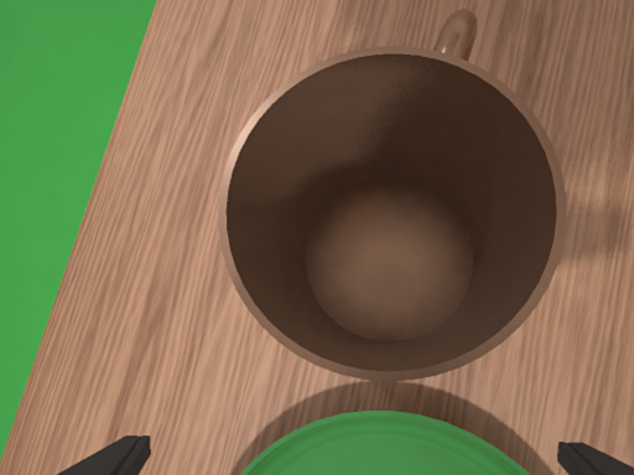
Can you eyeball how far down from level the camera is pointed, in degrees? 76
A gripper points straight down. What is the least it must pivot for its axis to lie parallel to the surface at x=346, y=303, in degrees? 90
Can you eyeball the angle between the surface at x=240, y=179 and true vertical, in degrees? 1
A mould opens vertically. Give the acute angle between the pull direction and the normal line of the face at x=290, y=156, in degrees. 89
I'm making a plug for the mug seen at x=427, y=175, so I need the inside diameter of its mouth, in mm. 84
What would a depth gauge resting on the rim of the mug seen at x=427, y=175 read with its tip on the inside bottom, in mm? 105
